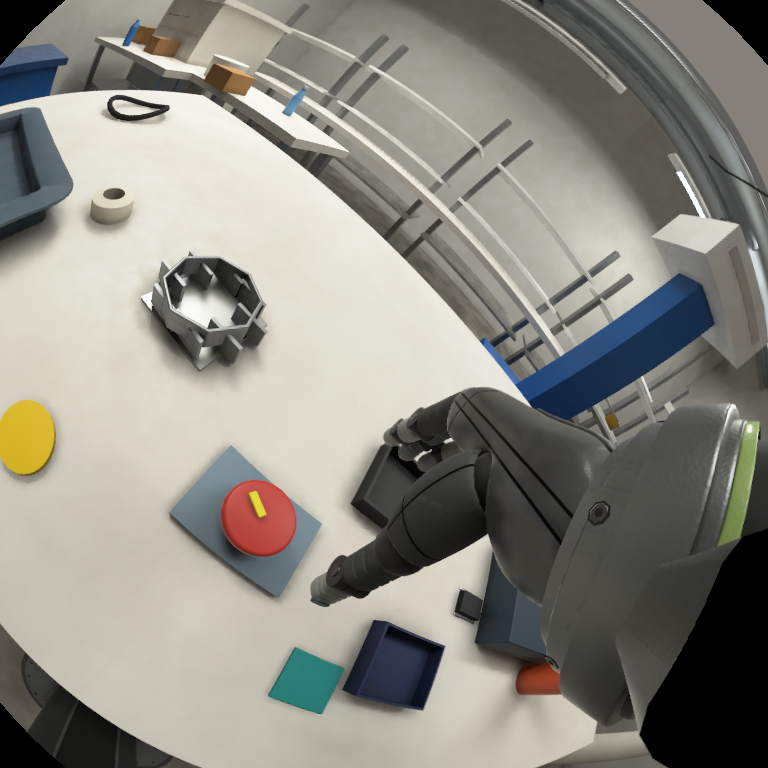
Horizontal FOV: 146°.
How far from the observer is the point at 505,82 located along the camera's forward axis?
2.303 meters

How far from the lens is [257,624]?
0.186m

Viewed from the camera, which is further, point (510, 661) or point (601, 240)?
point (601, 240)

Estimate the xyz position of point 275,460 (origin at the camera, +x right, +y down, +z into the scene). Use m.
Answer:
(-0.112, 0.079, 0.290)

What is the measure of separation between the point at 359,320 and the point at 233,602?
1.487ft

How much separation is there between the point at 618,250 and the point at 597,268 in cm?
196.2

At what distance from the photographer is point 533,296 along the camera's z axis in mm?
3892

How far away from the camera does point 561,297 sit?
2.279 metres

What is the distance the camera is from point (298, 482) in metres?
0.294

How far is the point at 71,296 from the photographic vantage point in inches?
7.45

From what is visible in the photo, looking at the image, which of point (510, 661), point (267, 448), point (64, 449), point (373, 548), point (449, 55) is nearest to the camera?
point (373, 548)

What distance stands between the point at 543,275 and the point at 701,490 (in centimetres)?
455.7

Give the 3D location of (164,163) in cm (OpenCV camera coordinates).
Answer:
(-43.5, -43.7, 36.6)

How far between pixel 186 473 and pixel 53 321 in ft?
0.729

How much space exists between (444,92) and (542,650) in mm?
5029

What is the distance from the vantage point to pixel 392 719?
181mm

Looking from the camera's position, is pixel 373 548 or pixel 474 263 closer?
pixel 373 548

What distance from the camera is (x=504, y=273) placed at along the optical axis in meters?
2.238

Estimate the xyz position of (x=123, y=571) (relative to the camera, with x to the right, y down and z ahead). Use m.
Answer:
(-0.203, 0.146, 0.138)

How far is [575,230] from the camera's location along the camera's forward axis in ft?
10.346

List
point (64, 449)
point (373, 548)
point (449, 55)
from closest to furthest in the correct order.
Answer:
point (373, 548) → point (64, 449) → point (449, 55)

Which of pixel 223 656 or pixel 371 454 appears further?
pixel 371 454

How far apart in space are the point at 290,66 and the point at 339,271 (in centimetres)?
567.0
